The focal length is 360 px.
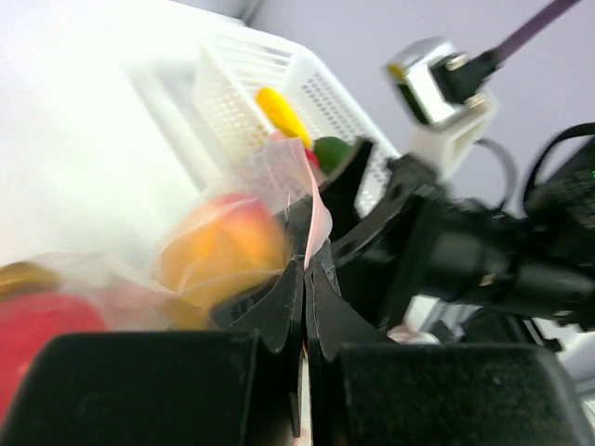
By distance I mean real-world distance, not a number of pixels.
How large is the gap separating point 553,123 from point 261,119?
48.6cm

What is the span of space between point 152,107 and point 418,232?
41.3cm

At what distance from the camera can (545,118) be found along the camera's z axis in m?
0.58

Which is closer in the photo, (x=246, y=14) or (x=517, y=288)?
(x=517, y=288)

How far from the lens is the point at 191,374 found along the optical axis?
32mm

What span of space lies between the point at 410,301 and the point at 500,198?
1.919 ft

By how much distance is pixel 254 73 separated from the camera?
55.7cm

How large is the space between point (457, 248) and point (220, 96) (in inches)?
13.43

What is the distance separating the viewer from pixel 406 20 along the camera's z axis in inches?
25.86

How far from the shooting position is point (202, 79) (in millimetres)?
450

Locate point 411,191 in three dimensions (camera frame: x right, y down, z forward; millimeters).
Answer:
(44, -13, 146)

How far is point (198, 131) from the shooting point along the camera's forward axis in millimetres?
477

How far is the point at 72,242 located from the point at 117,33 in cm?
34.8

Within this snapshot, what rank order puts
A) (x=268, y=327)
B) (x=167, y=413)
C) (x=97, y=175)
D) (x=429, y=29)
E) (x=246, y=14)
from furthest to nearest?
1. (x=246, y=14)
2. (x=429, y=29)
3. (x=97, y=175)
4. (x=268, y=327)
5. (x=167, y=413)

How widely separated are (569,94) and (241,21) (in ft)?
2.13

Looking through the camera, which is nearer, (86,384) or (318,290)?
(86,384)

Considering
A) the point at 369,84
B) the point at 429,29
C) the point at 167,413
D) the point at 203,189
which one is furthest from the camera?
the point at 369,84

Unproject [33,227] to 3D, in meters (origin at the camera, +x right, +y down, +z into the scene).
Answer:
(-0.214, 0.003, 0.285)

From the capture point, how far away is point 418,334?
498mm

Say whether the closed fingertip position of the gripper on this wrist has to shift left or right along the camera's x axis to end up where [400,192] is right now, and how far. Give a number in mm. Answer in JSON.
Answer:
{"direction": "right", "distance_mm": 40}

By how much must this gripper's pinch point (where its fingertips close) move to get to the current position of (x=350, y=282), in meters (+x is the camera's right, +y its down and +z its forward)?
(0.021, 0.007, 0.013)

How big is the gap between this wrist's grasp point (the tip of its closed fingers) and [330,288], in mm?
38

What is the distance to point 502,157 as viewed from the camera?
0.63m

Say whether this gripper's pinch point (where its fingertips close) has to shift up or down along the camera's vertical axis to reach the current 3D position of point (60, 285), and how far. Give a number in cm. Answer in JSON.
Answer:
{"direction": "down", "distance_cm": 2.7}

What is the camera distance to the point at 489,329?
1.287 feet

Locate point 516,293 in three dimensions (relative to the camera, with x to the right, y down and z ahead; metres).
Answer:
(0.118, 0.038, 0.199)

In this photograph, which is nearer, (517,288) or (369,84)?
(517,288)
